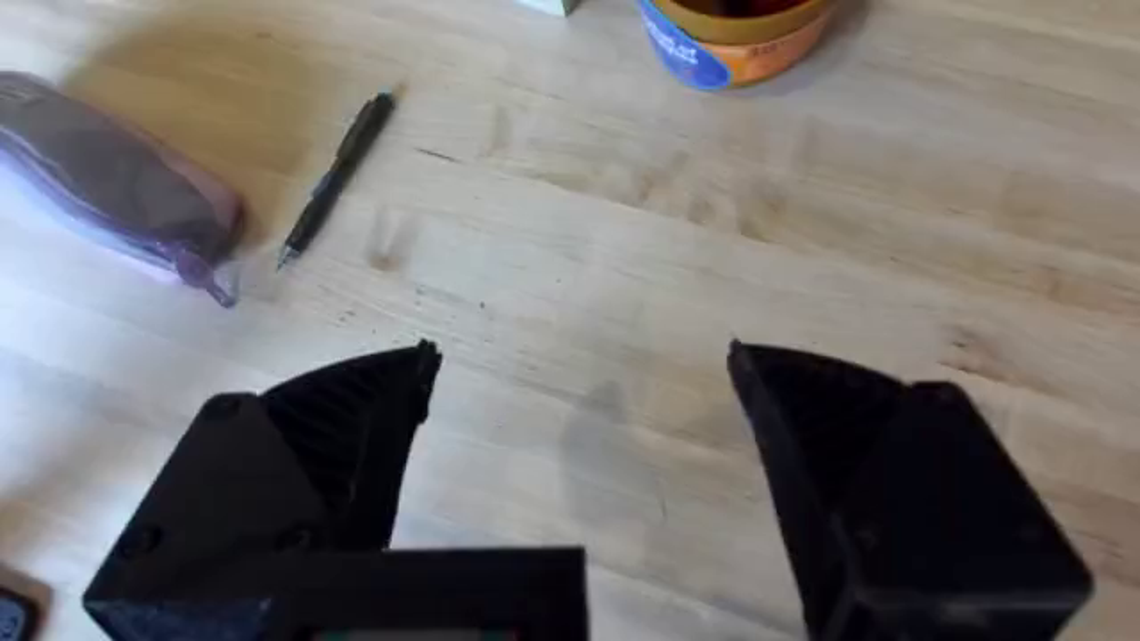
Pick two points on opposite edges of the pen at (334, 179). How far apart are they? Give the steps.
Real span ≈ 14.6 cm
Edge pixels: (283, 266), (388, 90)
Apparent span = √((388 − 283)² + (266 − 90)²) = 205 px
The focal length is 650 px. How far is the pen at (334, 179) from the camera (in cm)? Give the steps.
Distance from the camera = focal length × real span ÷ apparent span = 650 × 14.6 ÷ 205 = 46.3 cm
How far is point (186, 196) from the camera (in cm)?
42.9
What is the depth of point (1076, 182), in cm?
40.1
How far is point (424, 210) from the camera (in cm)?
45.6
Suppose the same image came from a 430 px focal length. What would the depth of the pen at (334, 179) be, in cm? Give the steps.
Distance from the camera = focal length × real span ÷ apparent span = 430 × 14.6 ÷ 205 = 30.6 cm
